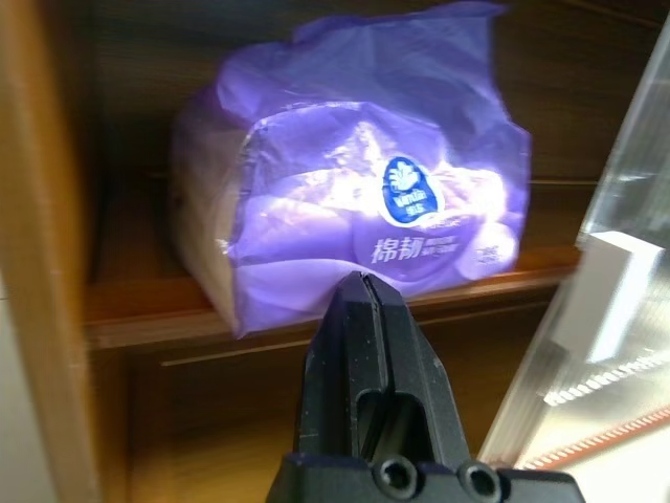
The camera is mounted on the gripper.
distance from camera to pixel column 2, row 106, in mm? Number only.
66
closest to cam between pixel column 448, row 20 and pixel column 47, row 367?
pixel column 47, row 367
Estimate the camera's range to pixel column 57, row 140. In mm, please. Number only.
91
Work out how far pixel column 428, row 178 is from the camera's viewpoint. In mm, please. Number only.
118
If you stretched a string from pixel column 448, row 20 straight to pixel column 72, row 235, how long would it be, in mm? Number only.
133
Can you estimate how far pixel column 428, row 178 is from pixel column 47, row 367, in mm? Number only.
111
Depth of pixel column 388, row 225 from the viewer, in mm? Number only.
111
